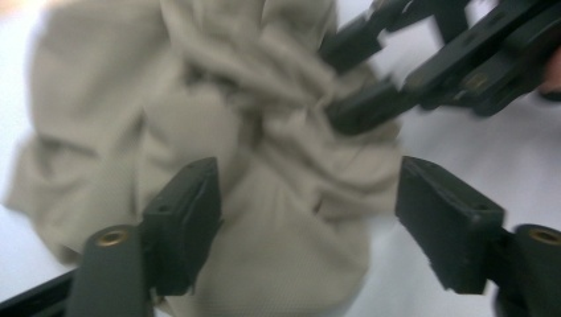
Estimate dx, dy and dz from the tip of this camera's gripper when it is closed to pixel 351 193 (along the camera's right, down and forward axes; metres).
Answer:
(0.018, 0.008, 0.002)

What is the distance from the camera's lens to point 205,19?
123 millimetres

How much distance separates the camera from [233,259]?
0.295 feet

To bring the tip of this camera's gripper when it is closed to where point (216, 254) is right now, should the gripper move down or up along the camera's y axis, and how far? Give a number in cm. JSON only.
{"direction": "down", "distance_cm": 2.4}

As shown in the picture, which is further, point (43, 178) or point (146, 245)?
point (43, 178)

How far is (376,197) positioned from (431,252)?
0.157 ft

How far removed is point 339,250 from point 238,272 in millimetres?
35

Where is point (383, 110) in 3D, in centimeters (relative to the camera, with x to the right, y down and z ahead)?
(4.2, -2.0, 11.7)

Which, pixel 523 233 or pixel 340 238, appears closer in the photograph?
pixel 523 233

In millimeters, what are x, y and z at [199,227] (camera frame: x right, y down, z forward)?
(-21, 18, 74)

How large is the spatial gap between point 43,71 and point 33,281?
0.103m

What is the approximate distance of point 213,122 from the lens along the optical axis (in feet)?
0.311

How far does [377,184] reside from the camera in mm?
123

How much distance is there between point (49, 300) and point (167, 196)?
0.032 m

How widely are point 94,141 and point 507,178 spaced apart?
222 mm

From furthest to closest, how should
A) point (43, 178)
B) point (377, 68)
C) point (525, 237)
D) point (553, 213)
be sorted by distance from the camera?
point (377, 68)
point (553, 213)
point (43, 178)
point (525, 237)

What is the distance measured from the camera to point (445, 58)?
0.387 feet

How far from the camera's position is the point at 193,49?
0.365ft

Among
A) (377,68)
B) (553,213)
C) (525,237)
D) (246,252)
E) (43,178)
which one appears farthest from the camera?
(377,68)

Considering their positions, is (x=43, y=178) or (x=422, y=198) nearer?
(x=422, y=198)

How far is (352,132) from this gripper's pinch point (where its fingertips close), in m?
0.034

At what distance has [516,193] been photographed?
0.157 meters

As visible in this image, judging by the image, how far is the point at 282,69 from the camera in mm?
121

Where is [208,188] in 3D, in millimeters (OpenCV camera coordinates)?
(-20, 9, 81)

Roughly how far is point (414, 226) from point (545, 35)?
0.303 ft

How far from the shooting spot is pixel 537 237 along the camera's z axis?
6.1 centimetres

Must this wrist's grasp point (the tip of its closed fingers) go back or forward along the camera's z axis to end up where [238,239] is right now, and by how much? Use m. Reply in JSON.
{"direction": "back", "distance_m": 0.020}
